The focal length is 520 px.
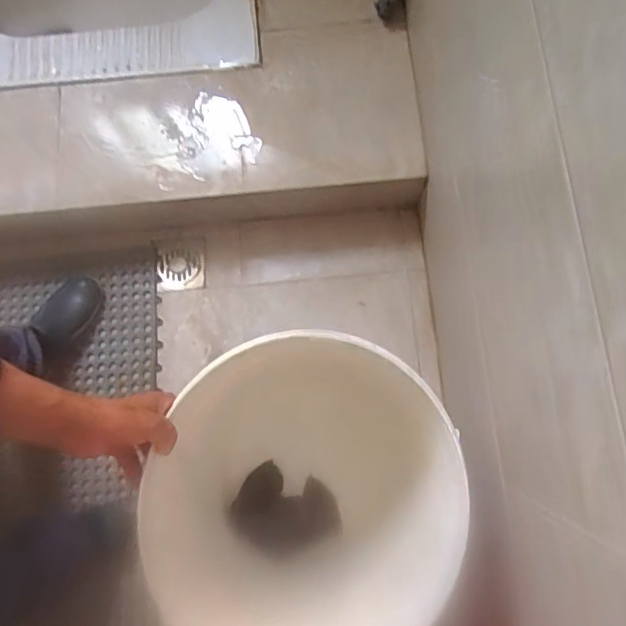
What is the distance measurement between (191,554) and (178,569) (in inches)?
1.76

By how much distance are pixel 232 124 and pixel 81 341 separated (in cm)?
44.9

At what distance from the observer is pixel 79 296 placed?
89.9cm

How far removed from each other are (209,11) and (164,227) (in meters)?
0.384

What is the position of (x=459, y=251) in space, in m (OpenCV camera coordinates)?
(0.213, -0.093, 0.742)

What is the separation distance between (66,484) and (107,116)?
602 millimetres

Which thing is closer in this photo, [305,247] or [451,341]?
[451,341]

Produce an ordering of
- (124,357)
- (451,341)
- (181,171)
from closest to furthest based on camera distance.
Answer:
1. (451,341)
2. (181,171)
3. (124,357)

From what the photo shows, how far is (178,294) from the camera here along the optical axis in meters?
0.935

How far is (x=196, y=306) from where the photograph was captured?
927 millimetres

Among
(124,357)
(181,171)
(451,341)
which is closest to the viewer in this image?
(451,341)

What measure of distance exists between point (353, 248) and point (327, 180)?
0.158 meters

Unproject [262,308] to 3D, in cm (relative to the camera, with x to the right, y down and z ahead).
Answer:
(-8.6, -1.3, 91.6)

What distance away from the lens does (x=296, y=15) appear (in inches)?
32.16

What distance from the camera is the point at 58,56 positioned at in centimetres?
86.1

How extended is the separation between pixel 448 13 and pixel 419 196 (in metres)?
0.346

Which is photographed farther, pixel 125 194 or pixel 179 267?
pixel 179 267

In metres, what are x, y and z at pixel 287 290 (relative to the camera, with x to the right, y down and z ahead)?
(-0.043, -0.045, 0.925)

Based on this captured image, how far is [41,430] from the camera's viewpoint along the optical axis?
0.441 metres

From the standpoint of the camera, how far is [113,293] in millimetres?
944

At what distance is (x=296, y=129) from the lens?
817mm

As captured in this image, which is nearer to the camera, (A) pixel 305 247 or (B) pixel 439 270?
(B) pixel 439 270

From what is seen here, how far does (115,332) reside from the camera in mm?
935
